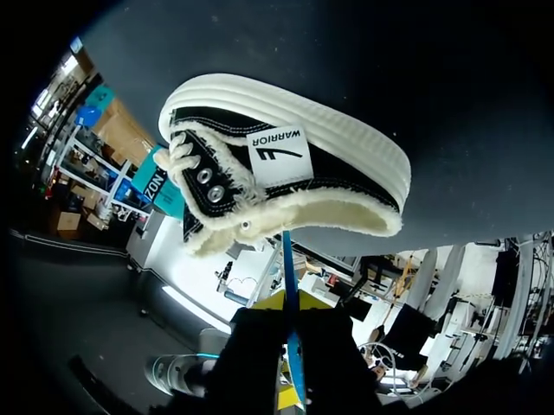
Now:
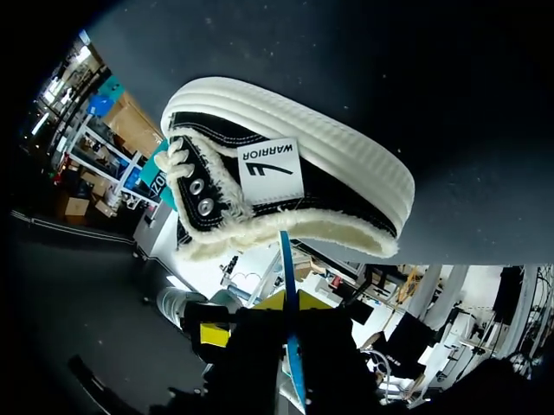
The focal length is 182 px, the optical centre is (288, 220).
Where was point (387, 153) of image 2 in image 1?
[384, 137]
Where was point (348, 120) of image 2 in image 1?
[346, 109]
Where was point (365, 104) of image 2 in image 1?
[363, 93]
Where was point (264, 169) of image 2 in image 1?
[274, 154]
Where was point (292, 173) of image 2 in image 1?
[301, 156]
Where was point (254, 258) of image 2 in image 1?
[249, 262]
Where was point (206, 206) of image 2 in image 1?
[216, 193]
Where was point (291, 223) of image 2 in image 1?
[302, 204]
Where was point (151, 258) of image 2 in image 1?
[145, 270]
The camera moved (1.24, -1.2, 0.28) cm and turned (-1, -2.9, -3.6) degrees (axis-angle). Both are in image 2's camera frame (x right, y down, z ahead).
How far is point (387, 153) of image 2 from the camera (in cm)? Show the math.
Match in image 1: (384, 137)
Lens distortion: too large to triangulate
Estimated depth: about 9.0 cm
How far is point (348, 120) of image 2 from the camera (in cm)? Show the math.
Match in image 1: (346, 109)
Lens distortion: too large to triangulate
Estimated depth: about 9.1 cm
